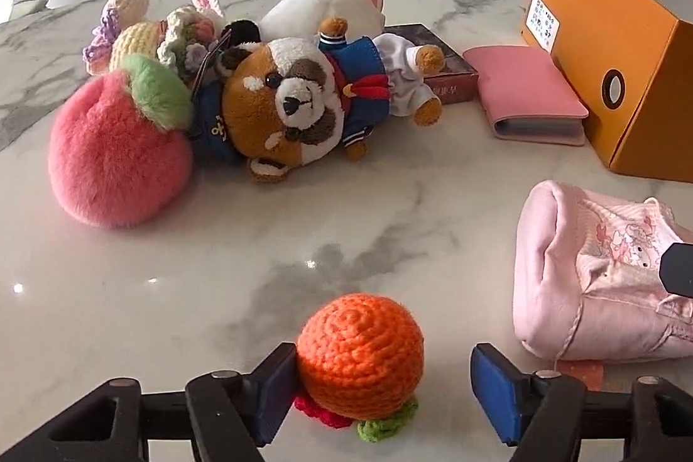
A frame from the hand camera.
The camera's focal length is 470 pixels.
Tap the pink pouch on its right side, camera view. Does the pink pouch end up farther or closer, relative to the orange crochet ball?
Closer.
Cutting the print down the middle and keeping only the left piece, would you still have most of the pink pouch?
No.
